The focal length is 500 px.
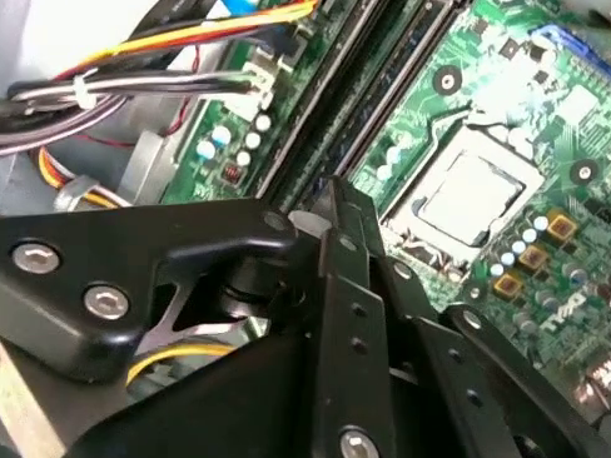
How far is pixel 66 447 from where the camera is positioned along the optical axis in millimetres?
62

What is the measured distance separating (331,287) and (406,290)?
30 mm

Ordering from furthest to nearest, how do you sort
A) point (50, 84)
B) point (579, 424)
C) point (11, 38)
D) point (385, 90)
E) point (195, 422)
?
1. point (11, 38)
2. point (385, 90)
3. point (50, 84)
4. point (579, 424)
5. point (195, 422)

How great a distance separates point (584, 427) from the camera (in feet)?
0.325

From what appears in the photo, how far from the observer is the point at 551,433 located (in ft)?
0.316

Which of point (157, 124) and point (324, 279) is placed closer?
point (324, 279)

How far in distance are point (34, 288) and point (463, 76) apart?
7.13 inches

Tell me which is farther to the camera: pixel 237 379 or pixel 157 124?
pixel 157 124

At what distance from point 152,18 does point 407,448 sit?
0.136 m

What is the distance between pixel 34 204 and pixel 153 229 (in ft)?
0.473

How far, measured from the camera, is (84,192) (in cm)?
20.7

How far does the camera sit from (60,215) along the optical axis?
85 millimetres

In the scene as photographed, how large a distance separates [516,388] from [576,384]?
7.87 inches

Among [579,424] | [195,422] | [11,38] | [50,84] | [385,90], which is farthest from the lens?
[11,38]

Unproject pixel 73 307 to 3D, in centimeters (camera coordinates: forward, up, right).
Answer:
(7.0, -1.1, -3.3)

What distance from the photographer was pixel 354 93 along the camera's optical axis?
20.1cm

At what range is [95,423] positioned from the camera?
0.220ft

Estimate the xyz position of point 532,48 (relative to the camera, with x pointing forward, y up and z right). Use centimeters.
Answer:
(19.4, 7.1, 8.9)

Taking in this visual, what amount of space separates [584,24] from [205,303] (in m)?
0.161

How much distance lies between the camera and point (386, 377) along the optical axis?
8.1cm

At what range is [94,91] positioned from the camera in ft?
0.507

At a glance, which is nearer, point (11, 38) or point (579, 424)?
point (579, 424)

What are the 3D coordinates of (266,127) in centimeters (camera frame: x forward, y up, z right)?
(20.3, 4.1, -1.6)
